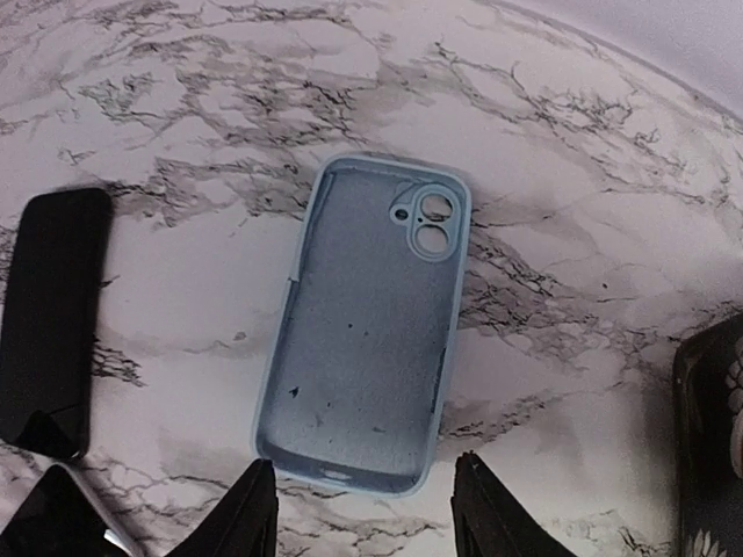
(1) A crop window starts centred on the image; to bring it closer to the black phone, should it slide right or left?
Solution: left
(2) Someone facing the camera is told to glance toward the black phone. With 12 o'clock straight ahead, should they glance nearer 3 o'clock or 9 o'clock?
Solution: 3 o'clock
